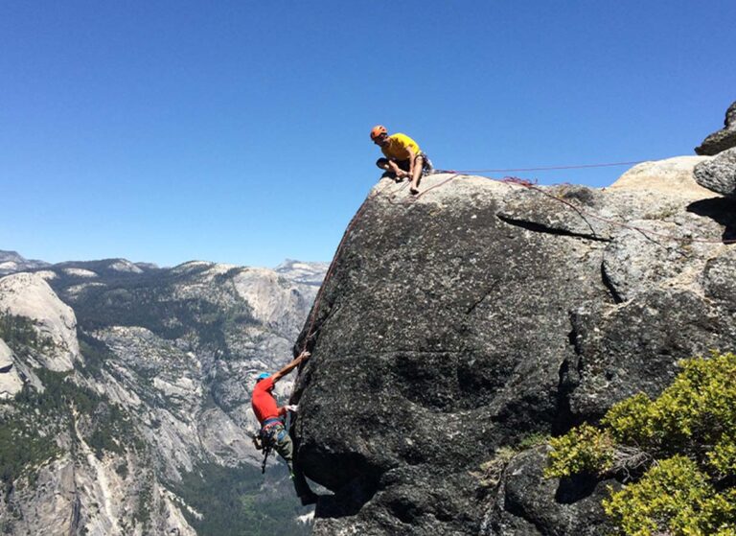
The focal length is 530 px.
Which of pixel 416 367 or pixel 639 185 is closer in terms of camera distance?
pixel 416 367

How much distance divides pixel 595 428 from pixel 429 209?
25.6ft

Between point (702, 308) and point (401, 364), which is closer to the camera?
point (702, 308)

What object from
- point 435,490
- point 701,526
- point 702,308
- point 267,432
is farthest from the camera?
point 267,432

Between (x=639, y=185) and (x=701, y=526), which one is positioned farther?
(x=639, y=185)

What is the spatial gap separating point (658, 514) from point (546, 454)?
3.60 meters

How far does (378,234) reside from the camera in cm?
1634

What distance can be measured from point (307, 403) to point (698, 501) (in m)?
10.1

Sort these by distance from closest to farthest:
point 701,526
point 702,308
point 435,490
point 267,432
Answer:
point 701,526 → point 702,308 → point 435,490 → point 267,432

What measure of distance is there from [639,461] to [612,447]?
492mm

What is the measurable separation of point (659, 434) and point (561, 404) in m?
3.13

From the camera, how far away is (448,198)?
16359mm

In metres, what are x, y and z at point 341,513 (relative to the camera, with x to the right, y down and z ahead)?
(-0.74, 6.87, 14.97)

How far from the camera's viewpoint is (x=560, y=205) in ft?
50.4

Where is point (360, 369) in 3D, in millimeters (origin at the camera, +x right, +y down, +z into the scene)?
(-198, 2795, 14719)

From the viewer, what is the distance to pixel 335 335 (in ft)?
51.4

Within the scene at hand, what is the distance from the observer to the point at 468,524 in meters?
13.1

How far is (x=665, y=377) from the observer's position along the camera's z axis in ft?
36.2

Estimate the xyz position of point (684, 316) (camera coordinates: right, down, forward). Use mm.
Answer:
(6713, 1036, 11336)

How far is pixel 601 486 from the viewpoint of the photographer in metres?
10.4

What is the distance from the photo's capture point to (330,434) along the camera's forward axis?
14.8 meters

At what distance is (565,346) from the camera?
43.4ft

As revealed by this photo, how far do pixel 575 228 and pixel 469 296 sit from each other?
3.52 meters
